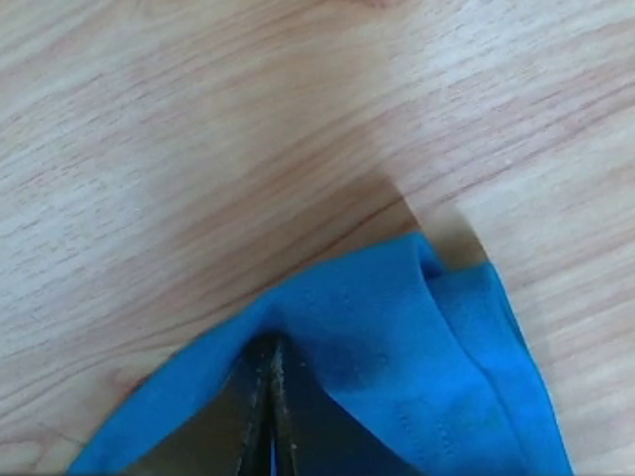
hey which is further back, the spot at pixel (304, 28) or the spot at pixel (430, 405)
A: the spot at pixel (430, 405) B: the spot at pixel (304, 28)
A
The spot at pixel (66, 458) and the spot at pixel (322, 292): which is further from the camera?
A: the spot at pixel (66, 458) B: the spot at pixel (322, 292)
A
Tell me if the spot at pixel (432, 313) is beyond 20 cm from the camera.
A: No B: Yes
A
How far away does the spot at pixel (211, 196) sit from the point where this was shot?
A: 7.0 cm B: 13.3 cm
B
